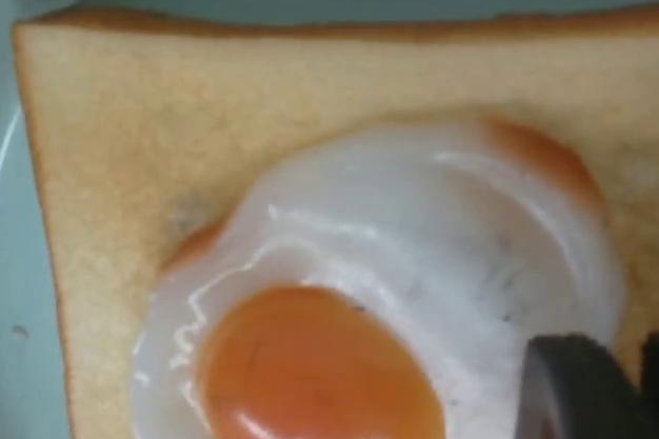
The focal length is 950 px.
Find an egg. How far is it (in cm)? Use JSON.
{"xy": [338, 374], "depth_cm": 13.1}
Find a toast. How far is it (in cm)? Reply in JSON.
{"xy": [190, 98], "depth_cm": 14.2}
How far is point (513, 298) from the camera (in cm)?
12.3
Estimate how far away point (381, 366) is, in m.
0.130
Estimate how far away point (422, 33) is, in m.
0.128
